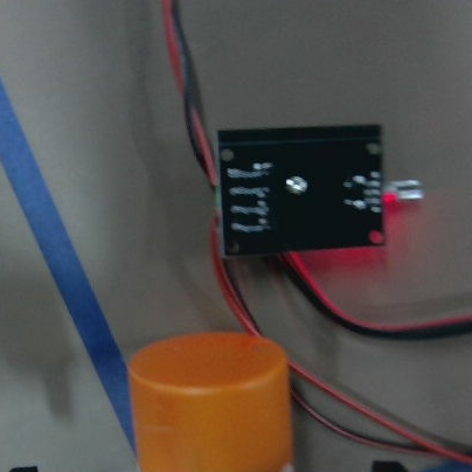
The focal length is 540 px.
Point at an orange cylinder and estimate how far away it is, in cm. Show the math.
Location: (210, 396)
Opposite edges: (138, 452), (291, 444)
Apparent span = √((291 - 138)² + (452 - 444)²) = 153 px
Real span ≈ 4.2 cm
Distance from the camera = focal length · real span / apparent span = 540 · 4.2 / 153 = 14.8 cm
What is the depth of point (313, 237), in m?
0.16
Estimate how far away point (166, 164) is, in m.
0.17
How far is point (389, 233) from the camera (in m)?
0.17
